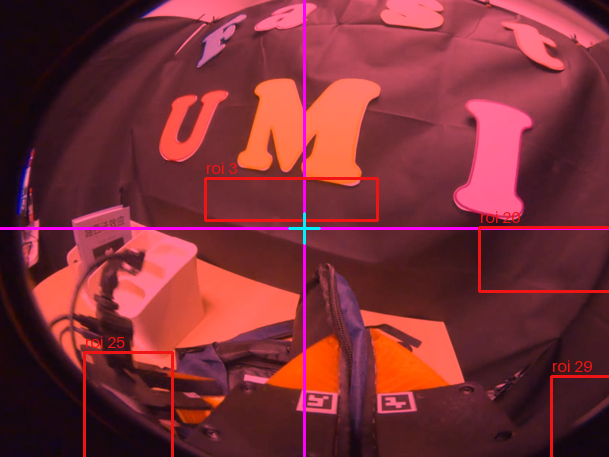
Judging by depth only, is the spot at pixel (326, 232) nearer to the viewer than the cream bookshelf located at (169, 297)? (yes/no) No
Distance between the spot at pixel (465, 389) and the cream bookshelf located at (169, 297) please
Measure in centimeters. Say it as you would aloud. Forty-five centimetres
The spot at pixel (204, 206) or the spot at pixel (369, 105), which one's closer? The spot at pixel (369, 105)
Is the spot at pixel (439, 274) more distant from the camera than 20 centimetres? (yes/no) Yes
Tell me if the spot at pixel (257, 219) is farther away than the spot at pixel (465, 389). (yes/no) Yes
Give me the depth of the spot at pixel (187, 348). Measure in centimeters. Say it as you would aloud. Thirty-eight centimetres
